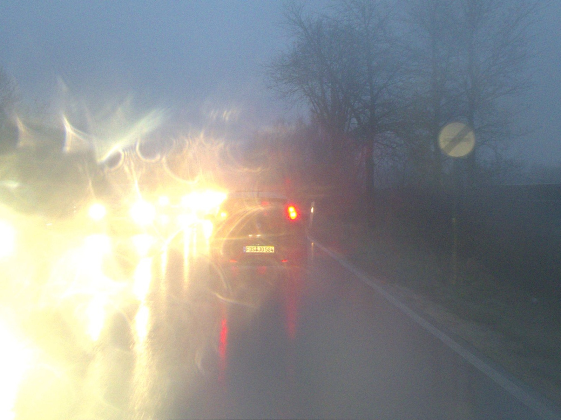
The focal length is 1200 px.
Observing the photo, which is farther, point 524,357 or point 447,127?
point 447,127

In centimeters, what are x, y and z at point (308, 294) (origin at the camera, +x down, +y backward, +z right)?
(134, -1922, 45)

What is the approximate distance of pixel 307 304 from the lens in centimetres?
1917

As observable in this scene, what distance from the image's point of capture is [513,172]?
62.1 ft

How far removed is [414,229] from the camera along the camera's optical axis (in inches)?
757

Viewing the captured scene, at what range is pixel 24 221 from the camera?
55.7ft

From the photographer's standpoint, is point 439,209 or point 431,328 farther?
point 439,209

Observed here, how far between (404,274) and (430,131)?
2944 millimetres

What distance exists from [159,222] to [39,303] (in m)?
24.8

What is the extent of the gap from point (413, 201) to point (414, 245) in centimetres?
75

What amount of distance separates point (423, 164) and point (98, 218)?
23460mm

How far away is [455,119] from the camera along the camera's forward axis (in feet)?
62.8

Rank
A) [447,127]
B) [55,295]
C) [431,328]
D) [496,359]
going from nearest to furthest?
[496,359]
[431,328]
[55,295]
[447,127]

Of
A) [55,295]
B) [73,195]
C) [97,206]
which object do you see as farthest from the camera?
[73,195]

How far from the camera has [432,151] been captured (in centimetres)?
1914

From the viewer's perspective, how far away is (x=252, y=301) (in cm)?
1922

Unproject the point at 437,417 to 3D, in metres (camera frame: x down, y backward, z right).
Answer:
(3.32, -19.41, 2.52)

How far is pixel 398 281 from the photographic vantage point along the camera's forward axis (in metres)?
19.3

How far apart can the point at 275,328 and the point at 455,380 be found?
2.99m

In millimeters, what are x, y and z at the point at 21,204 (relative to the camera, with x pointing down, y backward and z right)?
(-72, -16884, -3658)

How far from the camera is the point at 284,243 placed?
756 inches

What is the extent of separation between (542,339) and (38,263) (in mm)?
7830
